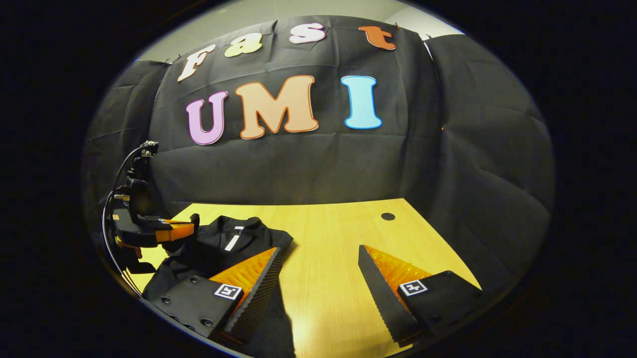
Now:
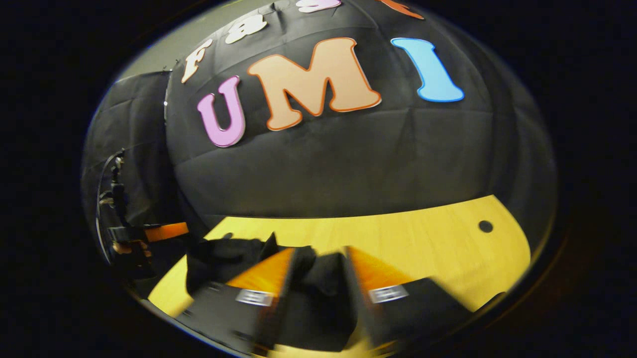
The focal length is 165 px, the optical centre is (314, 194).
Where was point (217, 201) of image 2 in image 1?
[189, 187]
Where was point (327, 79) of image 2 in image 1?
[286, 108]
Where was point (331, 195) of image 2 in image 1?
[276, 189]
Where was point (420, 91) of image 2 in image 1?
[346, 121]
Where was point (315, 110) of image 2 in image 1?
[274, 129]
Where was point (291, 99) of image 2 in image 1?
[260, 118]
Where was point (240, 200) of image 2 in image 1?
[207, 189]
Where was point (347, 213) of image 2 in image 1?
[286, 203]
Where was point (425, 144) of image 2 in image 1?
[346, 157]
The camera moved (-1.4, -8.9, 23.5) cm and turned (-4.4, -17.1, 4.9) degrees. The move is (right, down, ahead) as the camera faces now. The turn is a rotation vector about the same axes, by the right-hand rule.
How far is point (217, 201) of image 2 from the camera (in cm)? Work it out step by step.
Same point in image 1: (189, 187)
Lens distortion: too large to triangulate
Estimated depth ≈ 75.8 cm
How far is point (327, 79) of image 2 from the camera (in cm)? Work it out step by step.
Same point in image 1: (286, 108)
Lens distortion: too large to triangulate
Estimated depth ≈ 38.8 cm
